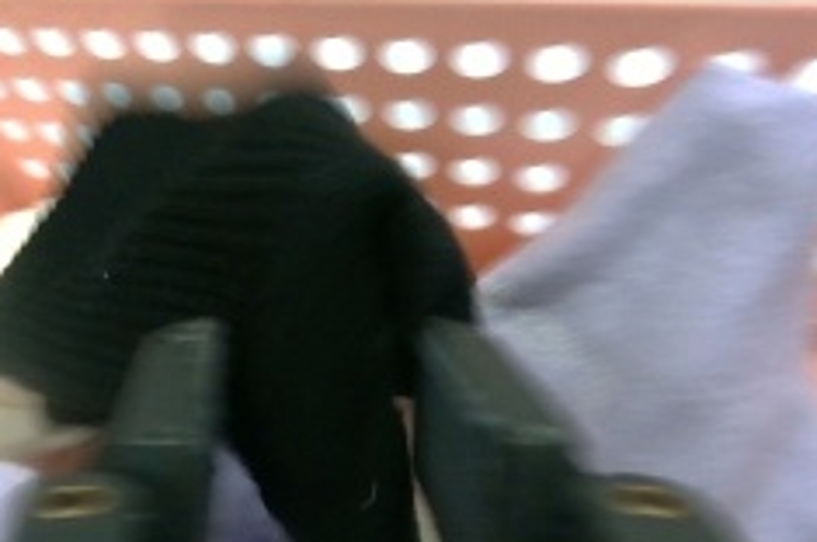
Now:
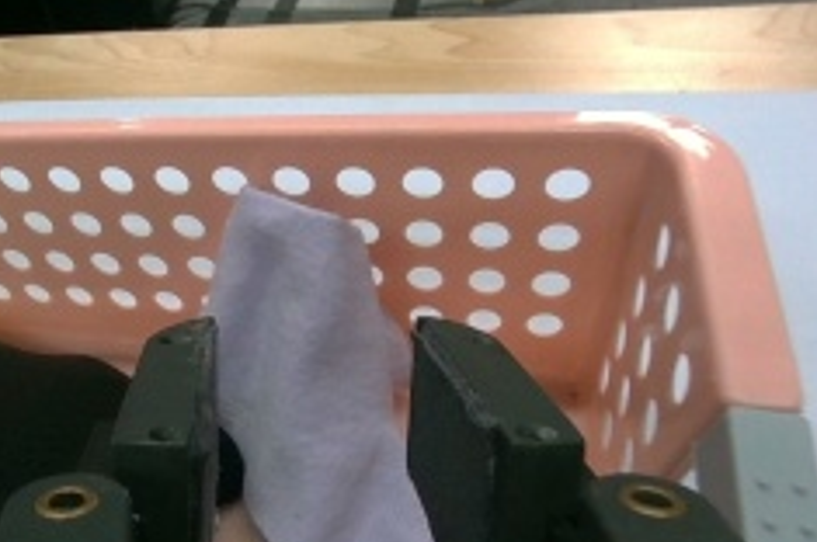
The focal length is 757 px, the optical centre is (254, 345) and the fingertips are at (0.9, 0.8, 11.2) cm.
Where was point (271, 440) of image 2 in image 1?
[659, 394]
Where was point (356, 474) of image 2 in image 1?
[767, 440]
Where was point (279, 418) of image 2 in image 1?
[686, 367]
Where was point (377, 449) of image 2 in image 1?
[783, 411]
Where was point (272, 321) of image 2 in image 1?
[690, 243]
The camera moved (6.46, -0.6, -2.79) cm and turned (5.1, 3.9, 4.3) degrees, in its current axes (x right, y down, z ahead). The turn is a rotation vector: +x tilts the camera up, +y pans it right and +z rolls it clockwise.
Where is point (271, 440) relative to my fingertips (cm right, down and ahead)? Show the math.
Match in image 1: (659, 394)
Lens distortion: small
With the camera's turn undone = (659, 394) rotated by (-5.1, -3.9, -4.3) degrees = (603, 431)
Disparity in x = 603 - 271 = 332 px
Pixels from centre = 603 - 254 = 349 px
Depth = (focal length * move right - pixels from centre * move ahead) / disparity = (757 * 6.46 - 349 * (-2.79)) / 332 = (4890.22 - (-973.71)) / 332 = 5863.93 / 332 = 17.7 cm
Right of the camera = (x - centre x) * depth / focal length = (271 - 254) * 17.7 / 757 = 0.4 cm
Down from the camera = (y - centre y) * depth / focal length = (440 - 345) * 17.7 / 757 = 2.2 cm
Offset = (right, down, depth) - fingertips = (0.4, 2.2, 17.7) - (0.9, 0.8, 11.2) = (-0.5, 1.4, 6.5) cm
Would the fingertips close on that exact spot? no
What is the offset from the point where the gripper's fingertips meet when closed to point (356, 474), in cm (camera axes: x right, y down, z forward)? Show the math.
Match in image 1: (767, 440)
Lens distortion: small
With the camera's turn undone = (767, 440) rotated by (-5.1, -3.9, -4.3) degrees = (709, 468)
Disparity in x = 709 - 356 = 353 px
Pixels from centre = 709 - 254 = 455 px
Depth = (focal length * move right - pixels from centre * move ahead) / disparity = (757 * 6.46 - 455 * (-2.79)) / 353 = (4890.22 - (-1269.45)) / 353 = 6159.67 / 353 = 17.4 cm
Right of the camera = (x - centre x) * depth / focal length = (356 - 254) * 17.4 / 757 = 2.3 cm
Down from the camera = (y - centre y) * depth / focal length = (474 - 345) * 17.4 / 757 = 3.0 cm
Offset = (right, down, depth) - fingertips = (2.3, 3.0, 17.4) - (0.9, 0.8, 11.2) = (1.4, 2.2, 6.2) cm
Would the fingertips close on that exact spot? no
